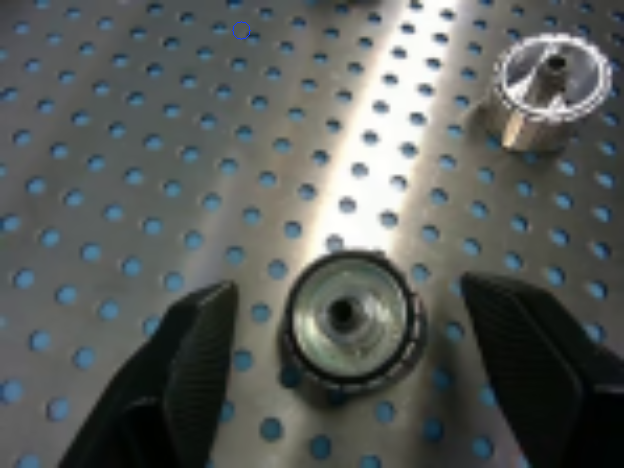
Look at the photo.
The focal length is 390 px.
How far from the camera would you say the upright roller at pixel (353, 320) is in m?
Roughly 0.101 metres.
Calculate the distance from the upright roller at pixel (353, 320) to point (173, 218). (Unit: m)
About 0.075 metres.
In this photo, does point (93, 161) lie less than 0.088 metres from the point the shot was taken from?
no
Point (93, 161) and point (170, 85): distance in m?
approx 0.044 metres
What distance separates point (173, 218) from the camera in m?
Around 0.136 metres.
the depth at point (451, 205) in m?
Roughly 0.139 metres.
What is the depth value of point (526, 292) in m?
That's 0.080 metres.
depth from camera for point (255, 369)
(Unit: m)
Depth: 0.116 metres.
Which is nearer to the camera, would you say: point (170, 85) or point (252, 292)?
Point (252, 292) is nearer.
